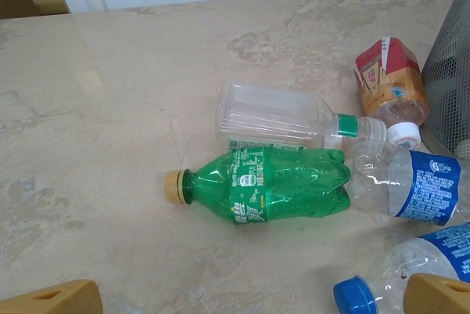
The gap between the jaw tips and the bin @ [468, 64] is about 28.1 centimetres.
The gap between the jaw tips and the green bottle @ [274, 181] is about 16.6 centimetres.
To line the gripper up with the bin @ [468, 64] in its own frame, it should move 18.6 centimetres to the right and 4.7 centimetres up.
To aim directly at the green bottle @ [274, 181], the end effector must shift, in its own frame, down.
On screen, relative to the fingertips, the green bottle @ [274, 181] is higher.
